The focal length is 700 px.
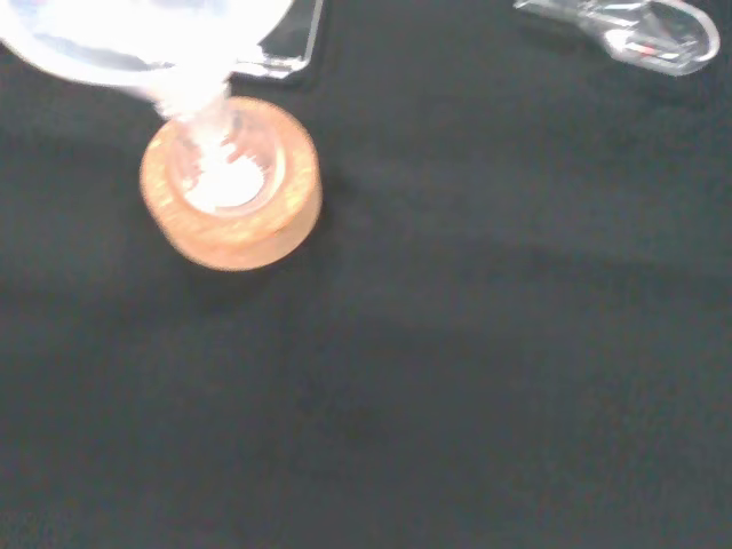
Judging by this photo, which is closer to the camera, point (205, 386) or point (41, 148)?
point (205, 386)

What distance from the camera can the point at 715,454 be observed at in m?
0.303

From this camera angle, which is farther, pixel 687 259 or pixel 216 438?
pixel 687 259

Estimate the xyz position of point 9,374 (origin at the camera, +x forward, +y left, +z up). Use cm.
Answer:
(30.9, 15.7, -4.3)

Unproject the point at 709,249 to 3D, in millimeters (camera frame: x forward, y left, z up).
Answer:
(340, -164, 12)

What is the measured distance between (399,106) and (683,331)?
0.177 m

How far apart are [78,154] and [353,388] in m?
0.182

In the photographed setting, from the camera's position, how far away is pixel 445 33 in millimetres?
387

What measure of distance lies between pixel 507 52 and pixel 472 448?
0.706 feet

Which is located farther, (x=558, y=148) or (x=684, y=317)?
(x=558, y=148)

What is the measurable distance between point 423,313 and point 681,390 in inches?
4.66

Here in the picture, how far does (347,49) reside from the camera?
1.251ft

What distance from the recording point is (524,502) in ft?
0.963

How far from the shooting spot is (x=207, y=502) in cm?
29.0

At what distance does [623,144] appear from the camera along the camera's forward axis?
1.187ft

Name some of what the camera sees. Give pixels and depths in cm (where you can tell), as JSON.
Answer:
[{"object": "clear funnel", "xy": [137, 47]}, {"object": "small round-bottom flask", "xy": [222, 172], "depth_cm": 30.4}]

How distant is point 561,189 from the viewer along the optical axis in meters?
0.351

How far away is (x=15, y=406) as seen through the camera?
30.3 cm
